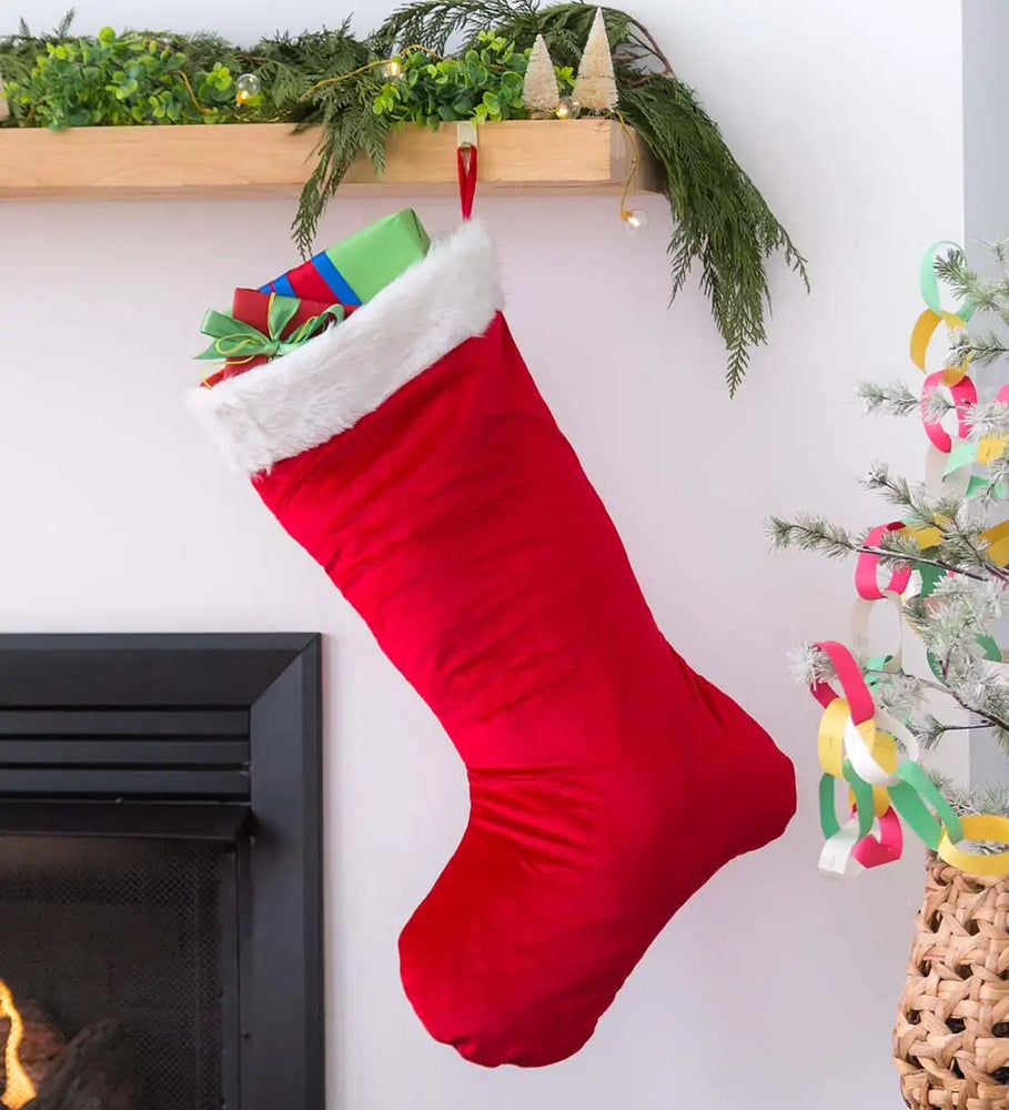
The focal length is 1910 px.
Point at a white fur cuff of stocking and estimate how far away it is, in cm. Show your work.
Pixel: (355, 356)
Endpoints: (222, 447), (495, 265)
Size in the image = sqrt((495 - 222)**2 + (447 - 265)**2) = 328 px
Physical size ~ 28.0 cm
Distance from the camera = focal length * physical size / size in the image = 1910 * 28.0 / 328 = 163.0 cm
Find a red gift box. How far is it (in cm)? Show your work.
Pixel: (259, 320)
Endpoints: (203, 383), (331, 298)
Size in the image = sqrt((331 - 203)**2 + (383 - 298)**2) = 154 px
Physical size ~ 13.3 cm
Distance from the camera = focal length * physical size / size in the image = 1910 * 13.3 / 154 = 165.0 cm
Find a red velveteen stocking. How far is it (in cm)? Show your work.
Pixel: (507, 656)
Endpoints: (374, 303), (621, 982)
Size in the image = sqrt((621 - 374)**2 + (982 - 303)**2) = 723 px
Physical size ~ 63.6 cm
Distance from the camera = focal length * physical size / size in the image = 1910 * 63.6 / 723 = 168.0 cm
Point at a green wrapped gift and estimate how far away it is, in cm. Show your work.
Pixel: (357, 262)
Endpoints: (262, 291), (426, 233)
Size in the image = sqrt((426 - 262)**2 + (291 - 233)**2) = 174 px
Physical size ~ 15.2 cm
Distance from the camera = focal length * physical size / size in the image = 1910 * 15.2 / 174 = 166.9 cm
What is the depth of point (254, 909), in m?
1.961
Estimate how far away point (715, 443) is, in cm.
193.2
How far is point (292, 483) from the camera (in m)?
1.654
